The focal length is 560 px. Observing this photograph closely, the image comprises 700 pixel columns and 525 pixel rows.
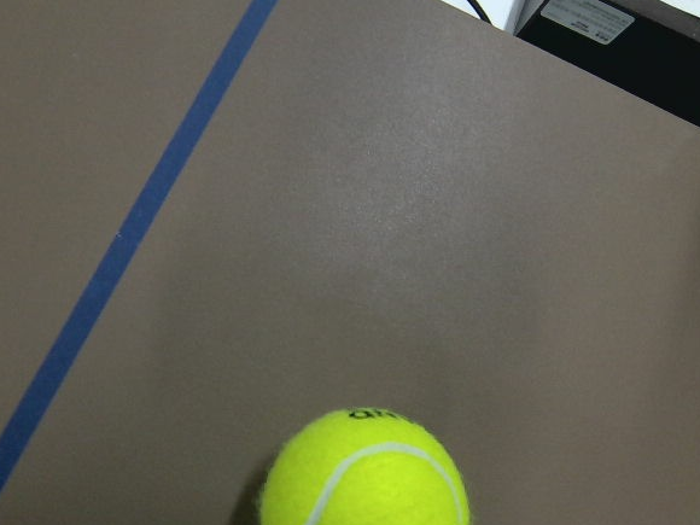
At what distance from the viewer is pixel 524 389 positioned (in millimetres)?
240

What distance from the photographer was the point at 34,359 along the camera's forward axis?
0.21 metres

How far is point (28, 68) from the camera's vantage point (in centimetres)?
23.1

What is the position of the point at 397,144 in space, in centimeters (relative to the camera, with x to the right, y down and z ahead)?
(2.2, -5.4, 25.2)

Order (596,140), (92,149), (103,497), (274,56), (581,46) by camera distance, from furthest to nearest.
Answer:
1. (581,46)
2. (596,140)
3. (274,56)
4. (92,149)
5. (103,497)

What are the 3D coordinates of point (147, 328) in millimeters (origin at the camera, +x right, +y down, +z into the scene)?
(-80, 26, 220)

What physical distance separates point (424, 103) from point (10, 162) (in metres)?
0.18

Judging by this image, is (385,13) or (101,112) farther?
(385,13)

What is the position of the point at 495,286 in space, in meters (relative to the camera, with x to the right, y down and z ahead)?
(0.065, 0.011, 0.248)

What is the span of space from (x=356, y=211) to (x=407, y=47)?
0.09 metres

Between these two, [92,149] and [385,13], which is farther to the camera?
[385,13]

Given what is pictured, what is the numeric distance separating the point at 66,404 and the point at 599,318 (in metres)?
0.23

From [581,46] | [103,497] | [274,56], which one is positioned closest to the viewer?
[103,497]

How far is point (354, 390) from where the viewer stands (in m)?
0.23

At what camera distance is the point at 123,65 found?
0.24m

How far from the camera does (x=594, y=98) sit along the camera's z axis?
0.27 meters

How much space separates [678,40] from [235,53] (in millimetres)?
272

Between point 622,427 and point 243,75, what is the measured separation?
22.8 centimetres

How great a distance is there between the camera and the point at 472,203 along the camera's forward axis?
9.97 inches

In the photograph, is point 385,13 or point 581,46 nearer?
point 385,13

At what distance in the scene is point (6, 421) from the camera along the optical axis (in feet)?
0.68

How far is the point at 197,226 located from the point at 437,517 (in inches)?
5.62

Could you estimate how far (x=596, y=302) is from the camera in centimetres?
25.5
